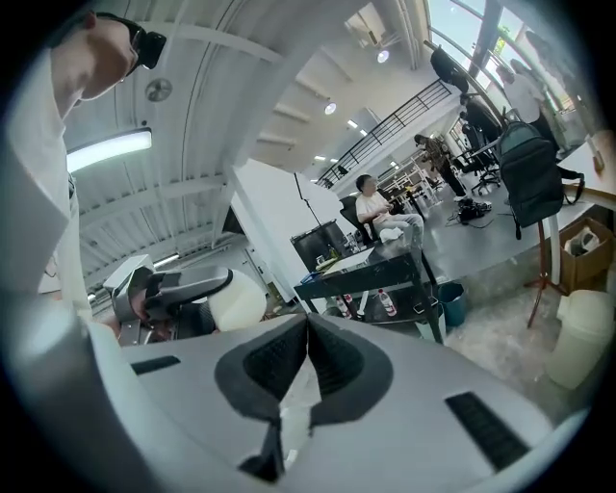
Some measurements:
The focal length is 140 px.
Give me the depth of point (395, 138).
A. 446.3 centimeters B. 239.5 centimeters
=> A
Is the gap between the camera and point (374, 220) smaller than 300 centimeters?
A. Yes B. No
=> A
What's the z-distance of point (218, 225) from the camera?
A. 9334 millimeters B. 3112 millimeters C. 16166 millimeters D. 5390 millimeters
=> B
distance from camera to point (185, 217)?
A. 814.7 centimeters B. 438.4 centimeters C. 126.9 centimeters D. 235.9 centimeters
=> D
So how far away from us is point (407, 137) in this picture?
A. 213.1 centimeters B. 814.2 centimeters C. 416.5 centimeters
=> C
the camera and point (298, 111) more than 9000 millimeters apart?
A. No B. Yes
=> A
